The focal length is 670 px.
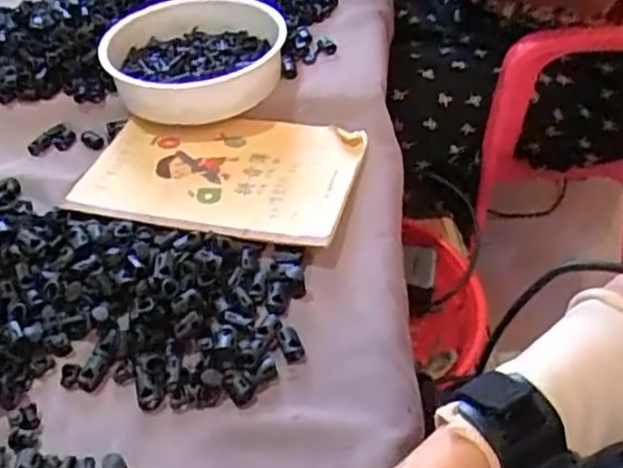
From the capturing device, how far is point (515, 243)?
4.937 feet

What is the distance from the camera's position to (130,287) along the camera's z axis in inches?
17.36

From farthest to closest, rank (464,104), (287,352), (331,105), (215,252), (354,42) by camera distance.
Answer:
(464,104)
(354,42)
(331,105)
(215,252)
(287,352)

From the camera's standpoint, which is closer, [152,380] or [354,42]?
[152,380]

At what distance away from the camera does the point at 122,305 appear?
0.443 m

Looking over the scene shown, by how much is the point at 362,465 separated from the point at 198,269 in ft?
0.529

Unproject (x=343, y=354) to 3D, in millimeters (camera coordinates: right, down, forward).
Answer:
(19, 73, 415)

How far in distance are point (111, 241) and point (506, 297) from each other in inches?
47.64

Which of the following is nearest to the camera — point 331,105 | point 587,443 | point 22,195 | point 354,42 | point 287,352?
point 587,443

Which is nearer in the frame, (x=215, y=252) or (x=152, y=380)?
(x=152, y=380)

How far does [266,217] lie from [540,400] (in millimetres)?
244

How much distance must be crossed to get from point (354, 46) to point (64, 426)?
1.451 feet

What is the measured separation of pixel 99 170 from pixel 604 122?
58.4 cm

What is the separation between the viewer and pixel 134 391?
0.401 m

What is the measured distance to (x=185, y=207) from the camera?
19.87 inches

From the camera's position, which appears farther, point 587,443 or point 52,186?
point 52,186

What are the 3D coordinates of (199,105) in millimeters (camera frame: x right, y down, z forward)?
(-94, -107, 556)

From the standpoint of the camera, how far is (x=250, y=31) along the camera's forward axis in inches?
25.50

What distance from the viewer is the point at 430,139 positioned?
0.817m

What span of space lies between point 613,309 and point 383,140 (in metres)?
0.279

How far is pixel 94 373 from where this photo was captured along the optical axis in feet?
1.330

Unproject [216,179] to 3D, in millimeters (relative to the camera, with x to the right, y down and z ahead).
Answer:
(-75, -43, 527)

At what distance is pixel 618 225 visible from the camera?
1.529m
